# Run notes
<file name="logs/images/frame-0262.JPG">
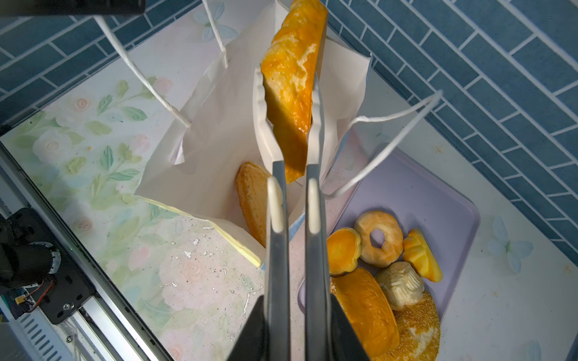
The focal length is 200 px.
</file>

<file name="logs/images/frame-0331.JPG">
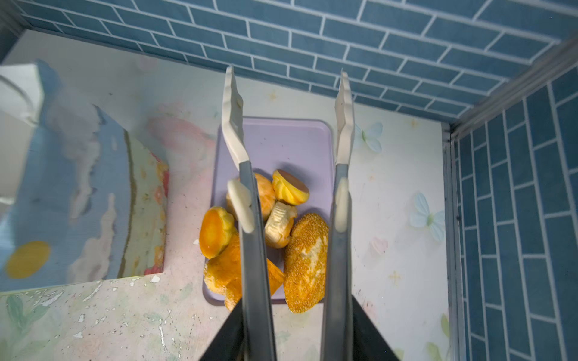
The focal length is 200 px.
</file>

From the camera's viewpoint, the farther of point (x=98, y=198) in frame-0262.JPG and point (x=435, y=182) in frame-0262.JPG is point (x=435, y=182) in frame-0262.JPG.
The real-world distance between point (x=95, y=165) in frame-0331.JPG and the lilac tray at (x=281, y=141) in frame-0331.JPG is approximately 13.2in.
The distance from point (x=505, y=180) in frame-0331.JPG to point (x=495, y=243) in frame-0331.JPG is 5.1in.
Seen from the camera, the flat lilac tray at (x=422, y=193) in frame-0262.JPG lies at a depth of 17.9in.
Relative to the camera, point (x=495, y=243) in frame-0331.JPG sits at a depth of 17.0in.
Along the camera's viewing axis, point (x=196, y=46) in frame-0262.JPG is 19.0in out.
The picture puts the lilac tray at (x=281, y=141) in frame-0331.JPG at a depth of 19.4in.
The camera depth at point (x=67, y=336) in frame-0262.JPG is 13.6in.
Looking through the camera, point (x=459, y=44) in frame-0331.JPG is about 15.2in away.
